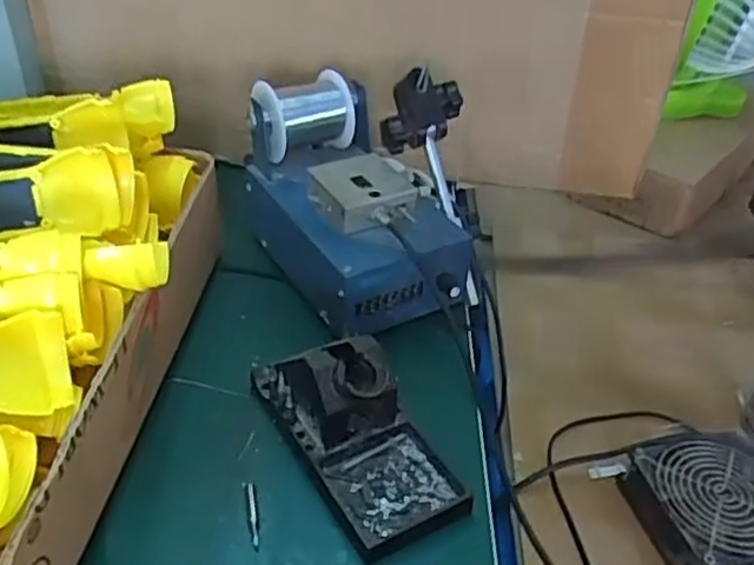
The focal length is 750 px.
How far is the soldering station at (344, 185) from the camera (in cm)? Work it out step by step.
Edge pixels: (258, 80), (428, 315)
Real size ≈ 23.2 cm
Size in the image = √((428 − 258)² + (315 − 80)²) = 290 px
Distance from the camera = focal length × real size ÷ size in the image = 750 × 23.2 ÷ 290 = 60.0 cm
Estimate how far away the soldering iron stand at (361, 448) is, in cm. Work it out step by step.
Edge pixels: (306, 351), (420, 538)
Real size ≈ 13.6 cm
Size in the image = √((420 − 306)² + (538 − 351)²) = 219 px
Distance from the camera = focal length × real size ÷ size in the image = 750 × 13.6 ÷ 219 = 46.6 cm
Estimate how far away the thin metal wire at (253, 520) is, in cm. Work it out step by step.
Edge pixels: (249, 482), (256, 551)
Real size ≈ 4.1 cm
Size in the image = √((256 − 249)² + (551 − 482)²) = 69 px
Distance from the camera = focal length × real size ÷ size in the image = 750 × 4.1 ÷ 69 = 44.6 cm
